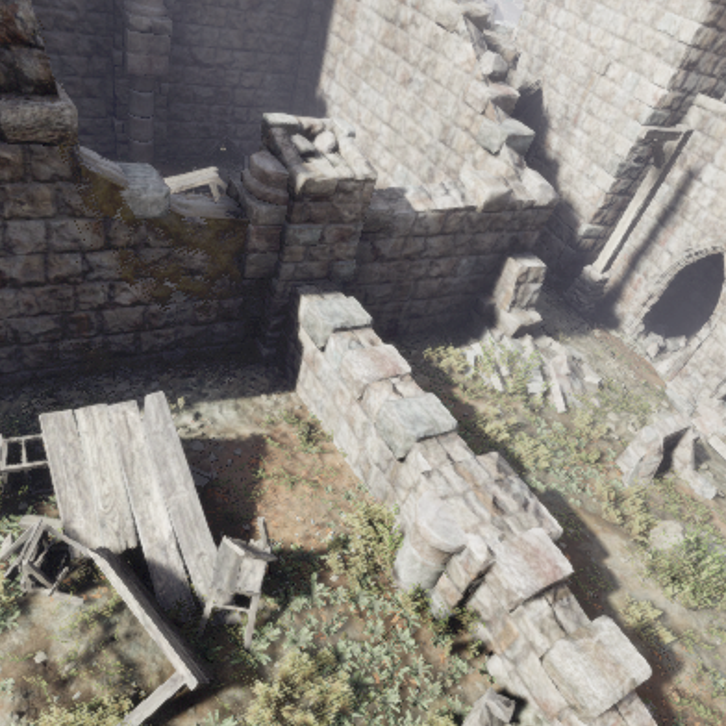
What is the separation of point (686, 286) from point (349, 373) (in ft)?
45.7

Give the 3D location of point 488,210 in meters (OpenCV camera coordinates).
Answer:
(2.26, -2.74, 11.02)

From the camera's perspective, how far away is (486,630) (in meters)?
6.69

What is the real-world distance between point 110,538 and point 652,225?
1446 cm

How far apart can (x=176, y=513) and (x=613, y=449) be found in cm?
793

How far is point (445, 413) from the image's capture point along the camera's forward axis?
7822mm

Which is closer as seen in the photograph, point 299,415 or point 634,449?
point 299,415

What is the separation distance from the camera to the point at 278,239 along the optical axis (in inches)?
356

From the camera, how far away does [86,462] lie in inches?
269

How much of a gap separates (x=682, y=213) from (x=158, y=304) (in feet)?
40.7

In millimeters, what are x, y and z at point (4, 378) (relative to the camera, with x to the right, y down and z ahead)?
(-5126, 251, 8393)

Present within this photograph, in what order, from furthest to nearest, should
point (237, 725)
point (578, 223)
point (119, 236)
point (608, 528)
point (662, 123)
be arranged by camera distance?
point (578, 223) → point (662, 123) → point (608, 528) → point (119, 236) → point (237, 725)

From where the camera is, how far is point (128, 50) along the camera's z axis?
14373 millimetres

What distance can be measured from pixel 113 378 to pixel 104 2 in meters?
10.2

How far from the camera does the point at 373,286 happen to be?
36.0 feet

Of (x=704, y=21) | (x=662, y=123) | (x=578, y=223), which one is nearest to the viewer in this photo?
(x=704, y=21)

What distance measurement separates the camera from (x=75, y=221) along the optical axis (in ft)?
24.3

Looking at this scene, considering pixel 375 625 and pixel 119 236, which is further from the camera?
pixel 119 236

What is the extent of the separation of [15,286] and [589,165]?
13.6 metres

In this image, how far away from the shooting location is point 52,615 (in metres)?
5.96

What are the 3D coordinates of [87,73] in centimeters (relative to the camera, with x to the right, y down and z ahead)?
(-678, -706, 1497)

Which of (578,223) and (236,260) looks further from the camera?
(578,223)

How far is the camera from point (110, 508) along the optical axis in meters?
6.64
